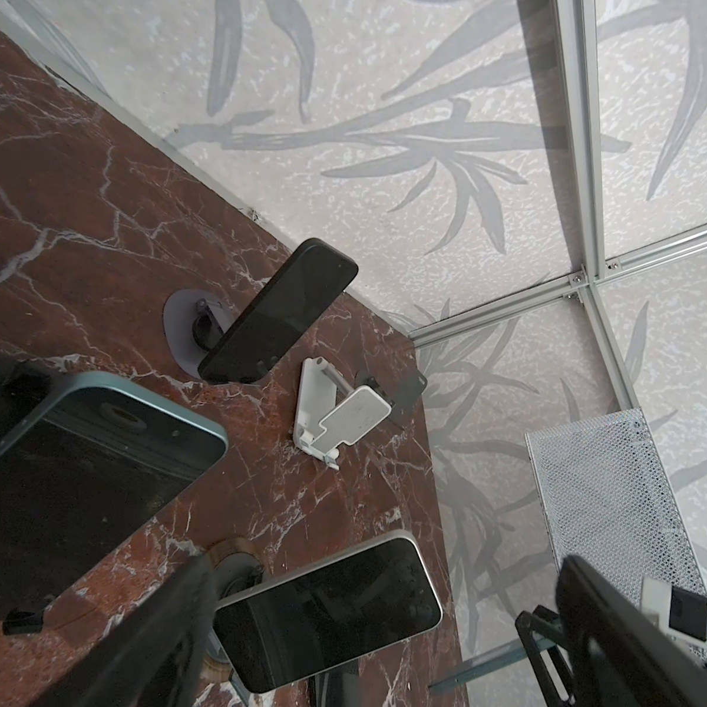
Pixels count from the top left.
Question: In the real world, how wide is the phone at 354,602? Tell me briefly.
Answer: Close to 0.073 meters.

Question: depth of the phone at 354,602
Answer in a sentence.
Answer: The camera is 0.264 meters from the phone at 354,602.

Question: What distance is the white stand at 331,423 from the camera at? Answer in a sentence.
Answer: It's roughly 0.440 meters from the lens.

Question: how long the phone at 354,602 is? Tell me briefly.
Answer: Best guess, 0.146 meters.

